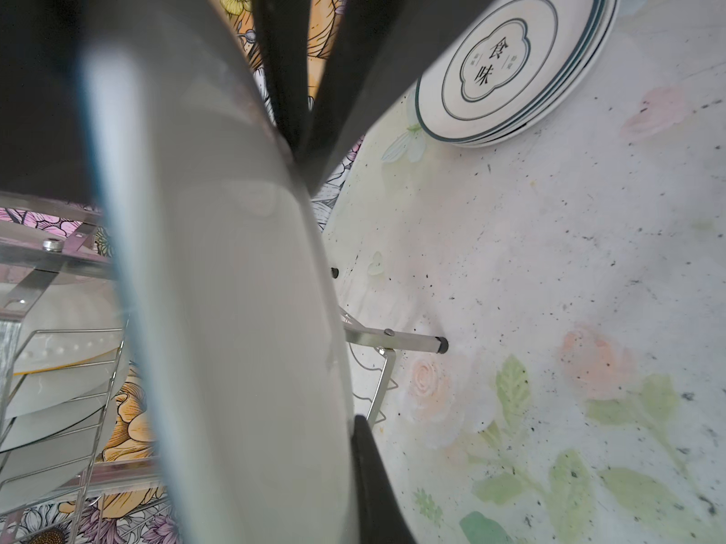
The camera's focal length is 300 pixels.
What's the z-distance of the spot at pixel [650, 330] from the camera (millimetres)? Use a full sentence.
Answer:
The spot at pixel [650, 330] appears at a camera distance of 221 millimetres.
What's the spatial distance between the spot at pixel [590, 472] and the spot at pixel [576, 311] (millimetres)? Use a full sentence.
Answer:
The distance of the spot at pixel [590, 472] from the spot at pixel [576, 311] is about 104 millimetres.
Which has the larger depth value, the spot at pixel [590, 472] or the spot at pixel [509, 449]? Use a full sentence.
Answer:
Ranking the spot at pixel [590, 472] and the spot at pixel [509, 449] by depth, the farther comes out as the spot at pixel [509, 449].
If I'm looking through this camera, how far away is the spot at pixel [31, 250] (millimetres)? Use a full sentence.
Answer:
Along the camera's viewing axis, the spot at pixel [31, 250] is 170 millimetres out.
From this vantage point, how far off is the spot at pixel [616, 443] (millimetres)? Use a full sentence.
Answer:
The spot at pixel [616, 443] is at a depth of 224 millimetres.
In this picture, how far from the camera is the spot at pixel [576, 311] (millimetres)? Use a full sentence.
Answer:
The distance between the lens and the spot at pixel [576, 311] is 253 millimetres.
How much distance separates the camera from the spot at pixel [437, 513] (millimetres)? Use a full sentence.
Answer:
Relative to the camera, the spot at pixel [437, 513] sits at a depth of 306 millimetres.
